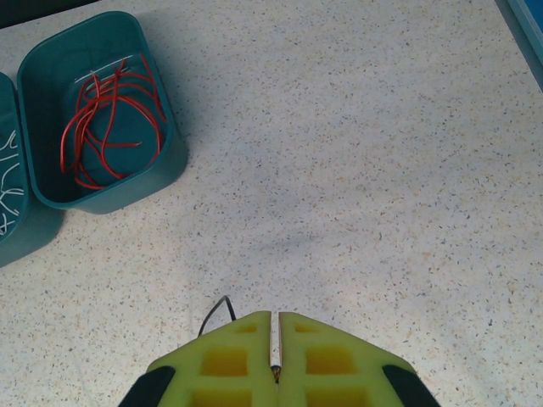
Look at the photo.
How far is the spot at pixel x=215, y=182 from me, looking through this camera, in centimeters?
It's 38.2 cm away.
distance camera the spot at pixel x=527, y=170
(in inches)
Maybe 12.8 in.
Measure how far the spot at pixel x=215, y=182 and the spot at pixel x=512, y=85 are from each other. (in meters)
Looks like 0.345 m.
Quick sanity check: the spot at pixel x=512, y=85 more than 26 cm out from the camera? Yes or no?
Yes.
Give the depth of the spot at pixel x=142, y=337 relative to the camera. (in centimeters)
33.9 cm.
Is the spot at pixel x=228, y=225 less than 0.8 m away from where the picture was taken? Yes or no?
Yes.
